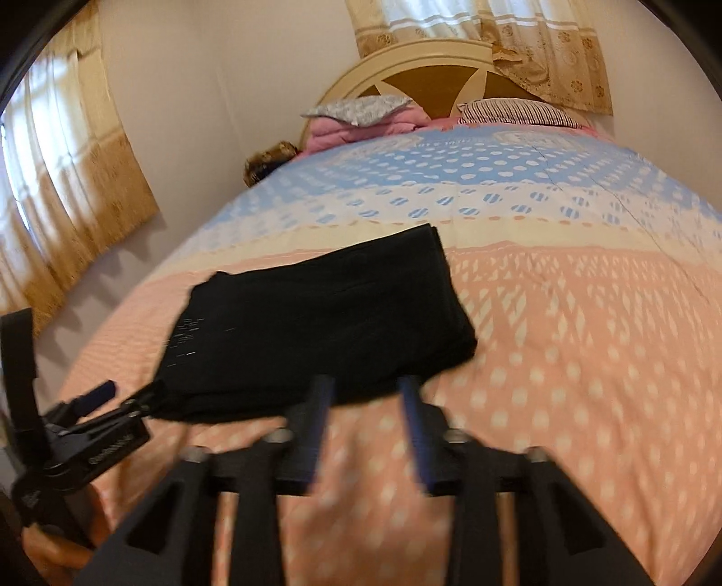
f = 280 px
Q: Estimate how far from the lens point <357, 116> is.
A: It's 39.4 in away.
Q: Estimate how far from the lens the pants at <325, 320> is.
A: It's 8.7 in away.
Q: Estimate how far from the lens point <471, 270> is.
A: It's 9.7 in away.
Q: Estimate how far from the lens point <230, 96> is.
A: It's 55.9 in away.
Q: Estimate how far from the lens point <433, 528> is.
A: It's 4.1 in away.
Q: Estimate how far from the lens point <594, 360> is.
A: It's 5.2 in away.
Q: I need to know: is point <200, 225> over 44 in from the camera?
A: yep
